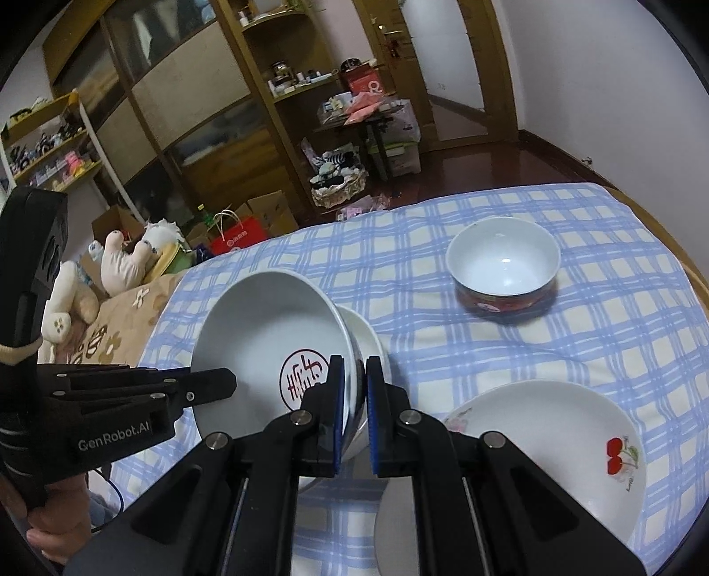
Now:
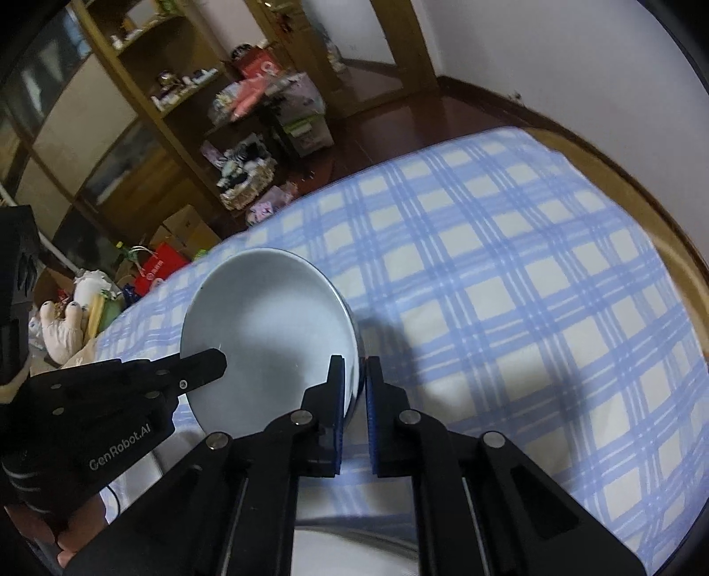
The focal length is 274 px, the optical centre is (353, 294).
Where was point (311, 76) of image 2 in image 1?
[412, 105]
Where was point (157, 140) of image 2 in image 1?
[263, 123]
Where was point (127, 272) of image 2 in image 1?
[204, 234]
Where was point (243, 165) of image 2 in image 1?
[340, 169]
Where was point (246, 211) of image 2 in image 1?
[335, 211]
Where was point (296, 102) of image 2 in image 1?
[397, 125]
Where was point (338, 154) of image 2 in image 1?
[422, 182]
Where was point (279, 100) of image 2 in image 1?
[388, 119]
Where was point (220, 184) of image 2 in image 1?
[313, 181]
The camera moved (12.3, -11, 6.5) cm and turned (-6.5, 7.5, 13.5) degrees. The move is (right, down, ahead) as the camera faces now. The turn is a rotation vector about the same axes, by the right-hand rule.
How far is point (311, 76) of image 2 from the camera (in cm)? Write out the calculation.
Match in image 1: (412, 105)
Lens distortion: too large to triangulate
Estimated depth ≈ 127.0 cm
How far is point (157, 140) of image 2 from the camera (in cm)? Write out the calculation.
Match in image 1: (263, 123)
Lens distortion: too large to triangulate
Estimated depth ≈ 86.3 cm
